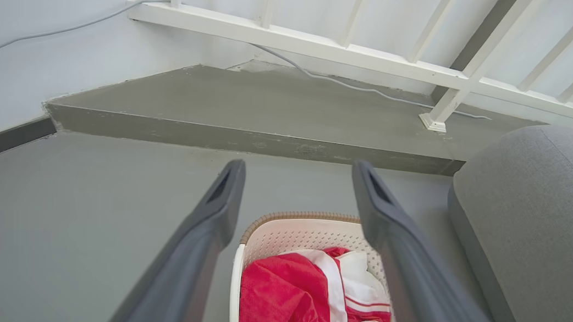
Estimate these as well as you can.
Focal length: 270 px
Nearer to camera: the point at (x=195, y=151), or the point at (x=89, y=300)? Answer in JSON. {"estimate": "point at (x=89, y=300)"}
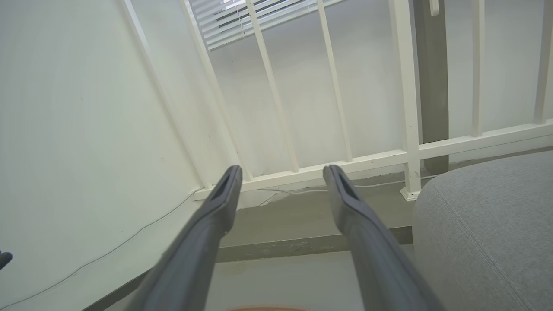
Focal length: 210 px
Nearer to camera: the point at (x=403, y=129), or the point at (x=174, y=295)? Answer in JSON. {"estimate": "point at (x=174, y=295)"}
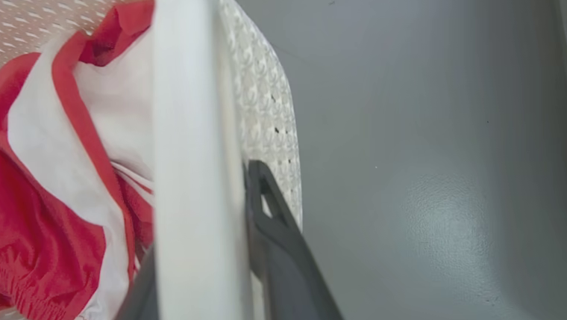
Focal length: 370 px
Nearer to camera: the point at (x=496, y=279), or the point at (x=6, y=14)? Answer in JSON. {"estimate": "point at (x=6, y=14)"}
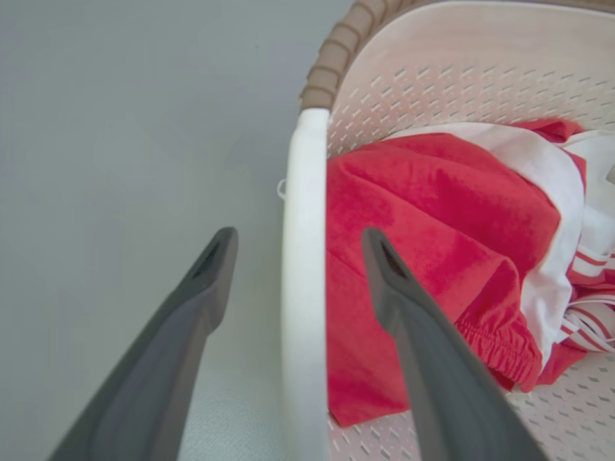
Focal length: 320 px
Nearer to camera: the point at (x=218, y=278), or the point at (x=609, y=175)? Answer in JSON. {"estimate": "point at (x=218, y=278)"}
